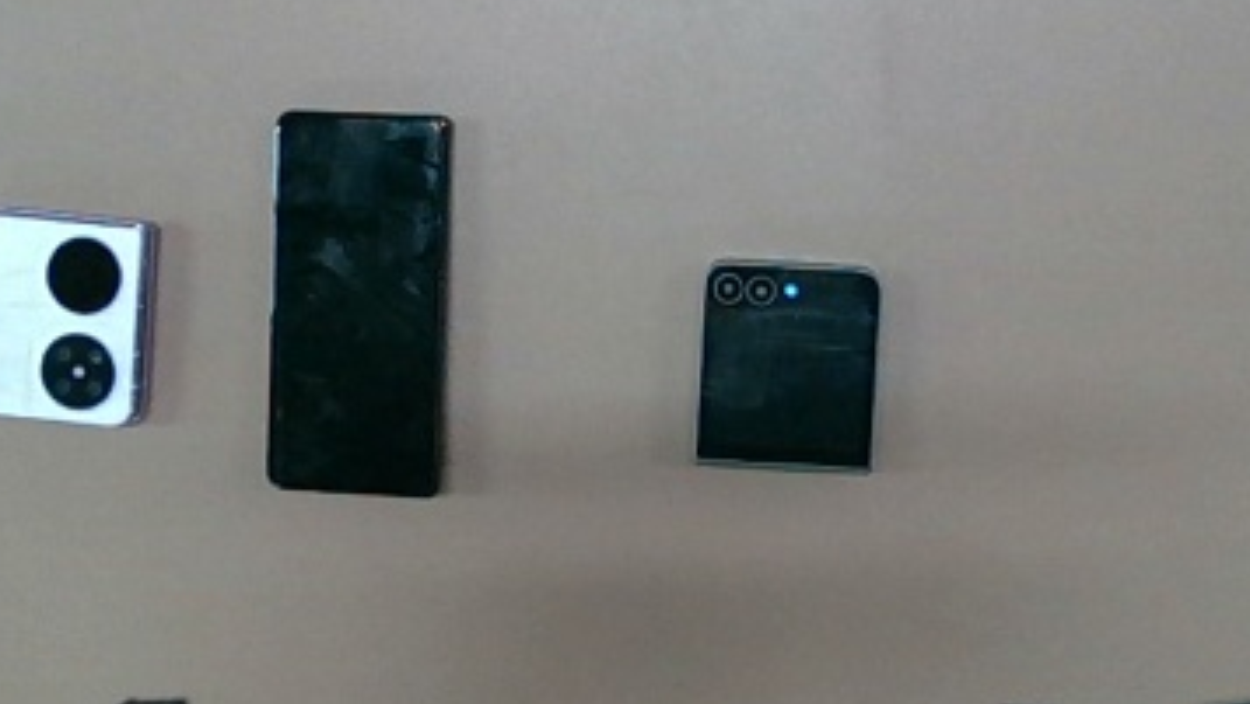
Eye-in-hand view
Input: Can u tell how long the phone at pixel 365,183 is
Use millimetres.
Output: 156
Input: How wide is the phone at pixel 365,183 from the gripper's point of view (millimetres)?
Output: 71
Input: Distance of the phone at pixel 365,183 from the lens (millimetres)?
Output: 552
